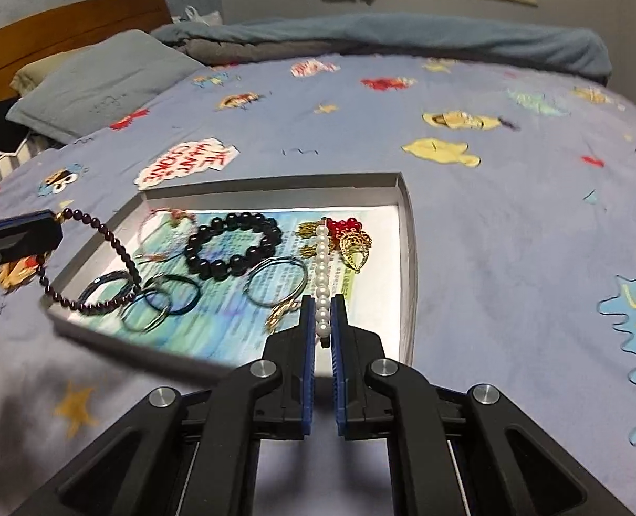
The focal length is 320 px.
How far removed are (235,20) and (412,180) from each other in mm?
2447

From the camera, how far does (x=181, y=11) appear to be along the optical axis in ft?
4.780

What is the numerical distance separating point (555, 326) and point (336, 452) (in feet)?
0.511

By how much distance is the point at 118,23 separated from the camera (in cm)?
103.3

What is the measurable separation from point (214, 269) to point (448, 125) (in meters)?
0.390

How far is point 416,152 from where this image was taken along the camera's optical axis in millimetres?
368

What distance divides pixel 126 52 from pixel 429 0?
183.0 centimetres

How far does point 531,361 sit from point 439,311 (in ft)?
0.230

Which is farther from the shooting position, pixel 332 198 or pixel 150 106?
pixel 150 106

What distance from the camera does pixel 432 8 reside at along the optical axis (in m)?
1.539

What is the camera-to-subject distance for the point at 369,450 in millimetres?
138

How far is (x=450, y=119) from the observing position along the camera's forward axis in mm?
445

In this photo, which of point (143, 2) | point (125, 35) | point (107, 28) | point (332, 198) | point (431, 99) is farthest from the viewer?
point (143, 2)

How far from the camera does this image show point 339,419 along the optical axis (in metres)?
0.072

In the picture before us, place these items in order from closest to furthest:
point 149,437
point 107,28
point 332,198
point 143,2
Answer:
point 149,437
point 332,198
point 107,28
point 143,2

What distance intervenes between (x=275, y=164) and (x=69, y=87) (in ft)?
2.800

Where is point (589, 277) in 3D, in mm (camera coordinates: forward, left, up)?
(186, -211, -21)

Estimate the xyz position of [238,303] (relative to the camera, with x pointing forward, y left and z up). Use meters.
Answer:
(0.230, 0.058, -0.034)

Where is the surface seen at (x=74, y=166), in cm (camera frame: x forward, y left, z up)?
(50.6, 50.1, 17.4)

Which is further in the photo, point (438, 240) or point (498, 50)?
point (498, 50)

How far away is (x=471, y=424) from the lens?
6.3cm

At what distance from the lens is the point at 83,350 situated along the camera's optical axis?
0.661 feet

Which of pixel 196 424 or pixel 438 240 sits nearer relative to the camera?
pixel 196 424
